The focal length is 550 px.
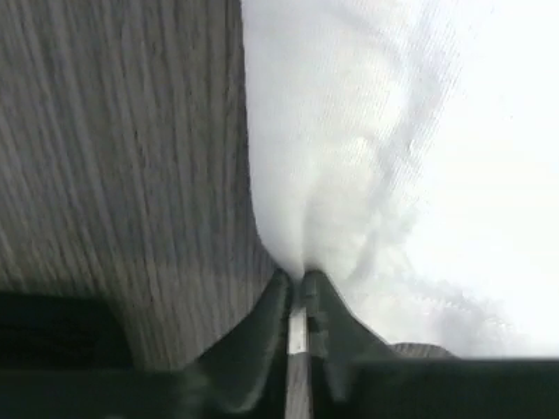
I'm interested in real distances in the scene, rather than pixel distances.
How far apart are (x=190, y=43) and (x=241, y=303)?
0.080m

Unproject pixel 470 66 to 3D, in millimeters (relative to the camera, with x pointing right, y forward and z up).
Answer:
(37, 103, 27)

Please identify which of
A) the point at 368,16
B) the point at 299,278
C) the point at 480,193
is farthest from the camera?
the point at 299,278

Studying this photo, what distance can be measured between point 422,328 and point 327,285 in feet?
0.155

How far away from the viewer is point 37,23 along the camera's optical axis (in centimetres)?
10.5

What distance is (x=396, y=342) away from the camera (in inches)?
6.48

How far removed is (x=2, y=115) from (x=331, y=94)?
70 mm

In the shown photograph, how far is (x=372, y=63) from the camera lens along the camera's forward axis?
0.342 feet

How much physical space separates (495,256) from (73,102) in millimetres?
106

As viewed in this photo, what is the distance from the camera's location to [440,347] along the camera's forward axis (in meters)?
0.165

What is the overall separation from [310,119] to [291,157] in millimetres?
11

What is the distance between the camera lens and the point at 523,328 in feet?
0.511

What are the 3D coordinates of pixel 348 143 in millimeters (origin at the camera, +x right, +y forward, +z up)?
(15, 117, 14)

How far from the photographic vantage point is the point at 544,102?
0.107 metres

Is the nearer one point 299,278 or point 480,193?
point 480,193

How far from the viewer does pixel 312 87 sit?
10.9 centimetres

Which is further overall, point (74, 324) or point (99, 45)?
point (74, 324)

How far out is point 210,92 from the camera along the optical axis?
0.112 meters

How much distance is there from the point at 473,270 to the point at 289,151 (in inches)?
2.35

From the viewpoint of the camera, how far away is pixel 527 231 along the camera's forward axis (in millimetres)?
130

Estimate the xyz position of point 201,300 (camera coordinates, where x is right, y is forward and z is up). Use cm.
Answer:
(-2.2, 16.0, -2.6)

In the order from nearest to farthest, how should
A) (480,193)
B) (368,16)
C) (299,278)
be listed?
(368,16)
(480,193)
(299,278)

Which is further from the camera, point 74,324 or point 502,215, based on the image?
point 74,324
